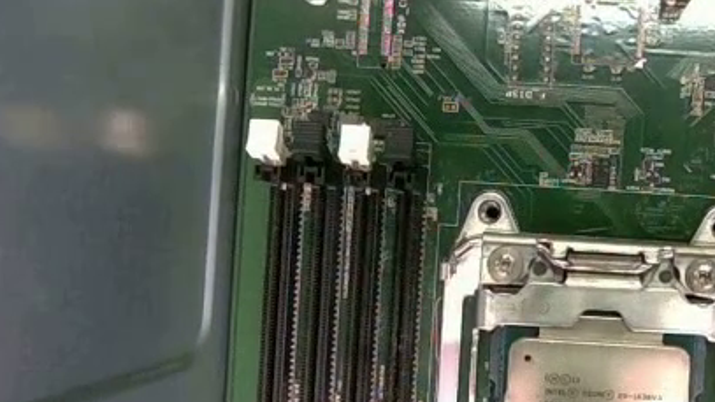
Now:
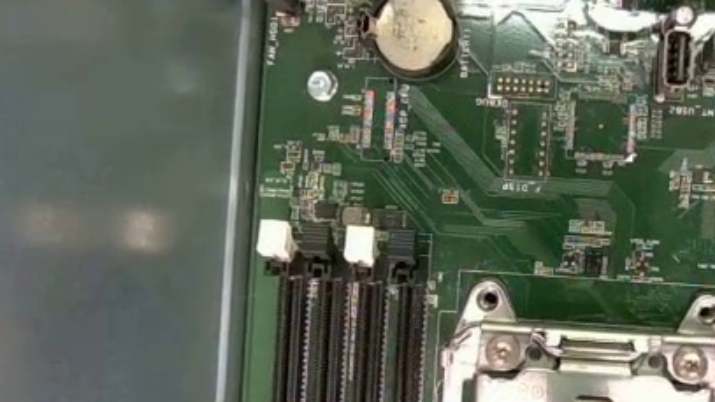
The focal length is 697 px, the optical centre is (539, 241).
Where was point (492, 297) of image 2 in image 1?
[495, 210]
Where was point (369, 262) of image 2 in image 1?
[365, 164]
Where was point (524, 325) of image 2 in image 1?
[528, 237]
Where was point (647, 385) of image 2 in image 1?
[658, 298]
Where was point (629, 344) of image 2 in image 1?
[639, 256]
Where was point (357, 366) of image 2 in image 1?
[352, 281]
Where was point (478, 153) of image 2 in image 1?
[480, 59]
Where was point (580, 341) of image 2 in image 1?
[588, 253]
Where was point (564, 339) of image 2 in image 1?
[571, 251]
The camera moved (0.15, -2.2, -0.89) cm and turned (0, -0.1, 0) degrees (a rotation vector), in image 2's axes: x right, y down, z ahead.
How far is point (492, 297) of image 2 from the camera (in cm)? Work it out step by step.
Same point in image 1: (495, 210)
Lens distortion: small
Without the rotation = (495, 210) rotated by (0, 0.1, 0) degrees = (496, 210)
Shift in y = 210 - 297 = -87 px
Pixels from centre = 210 - 241 = -31 px
Depth = (focal length × move down - pixels from centre × move ahead) / shift = (697 × (-2.2) - (-31) × (-0.89)) / (-87) = (-1533.4 - 27.59) / (-87) = -1560.99 / (-87) = 17.9 cm
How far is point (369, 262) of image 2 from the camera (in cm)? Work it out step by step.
Same point in image 1: (365, 164)
Lens distortion: small
Without the rotation = (365, 164) rotated by (0, 0.1, 0) degrees = (366, 164)
Shift in y = 164 - 262 = -98 px
Pixels from centre = 164 - 241 = -77 px
Depth = (focal length × move down - pixels from centre × move ahead) / shift = (697 × (-2.2) - (-77) × (-0.89)) / (-98) = (-1533.4 - 68.53) / (-98) = -1601.93 / (-98) = 16.3 cm
